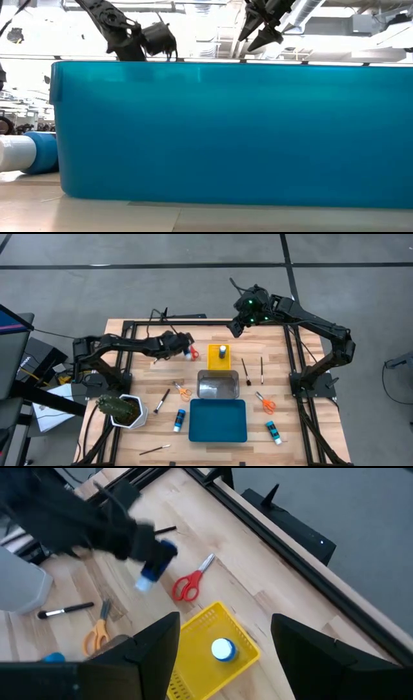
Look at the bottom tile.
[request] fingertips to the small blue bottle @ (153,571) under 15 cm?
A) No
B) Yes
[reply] A) No
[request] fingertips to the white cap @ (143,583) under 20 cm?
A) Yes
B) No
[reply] B) No
